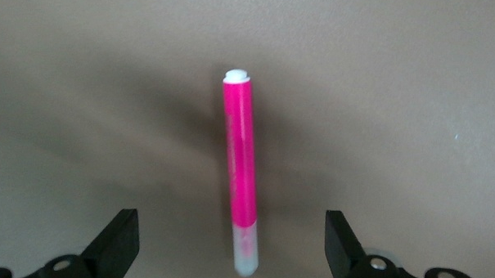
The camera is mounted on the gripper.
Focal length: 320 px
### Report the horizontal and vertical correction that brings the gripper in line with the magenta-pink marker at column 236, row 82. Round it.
Right 0 inches and up 3 inches.

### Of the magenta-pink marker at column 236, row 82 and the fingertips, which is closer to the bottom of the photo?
The fingertips.

